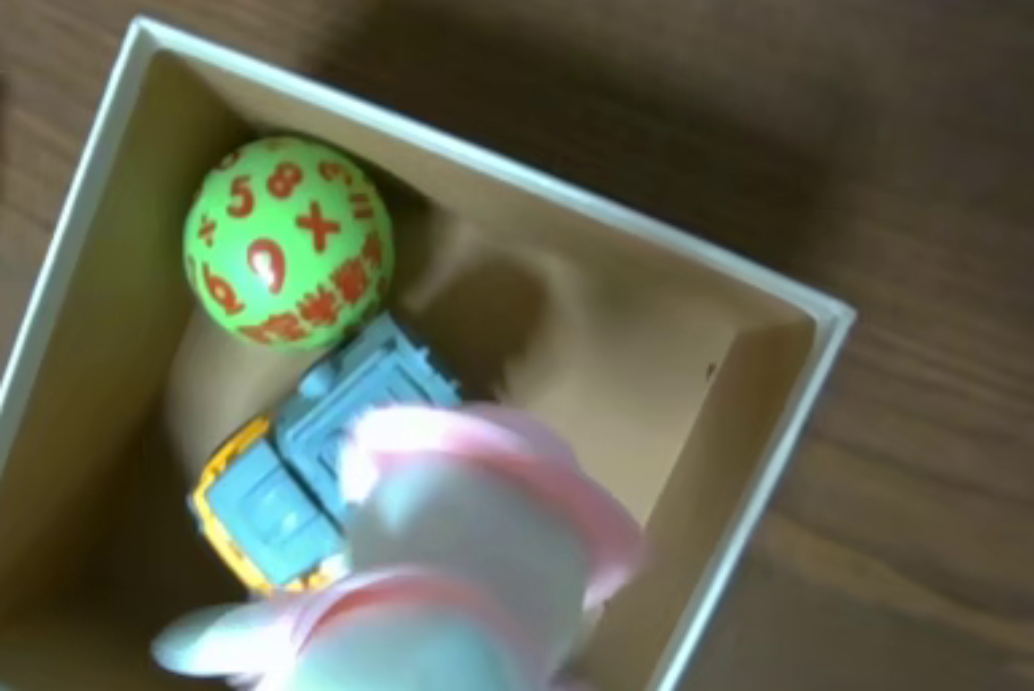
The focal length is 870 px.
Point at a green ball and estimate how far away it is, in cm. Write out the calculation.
Location: (286, 237)
Opposite edges: (213, 318), (361, 170)
Size in pixels = sqrt((361 - 213)**2 + (318 - 170)**2) = 209 px
Physical size ~ 6.2 cm
Depth = focal length * physical size / size in pixels = 870 * 6.2 / 209 = 25.8 cm
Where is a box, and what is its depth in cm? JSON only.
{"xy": [597, 318], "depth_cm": 29.9}
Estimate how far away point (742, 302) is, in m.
0.229
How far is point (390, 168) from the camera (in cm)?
25.8
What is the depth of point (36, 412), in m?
0.240
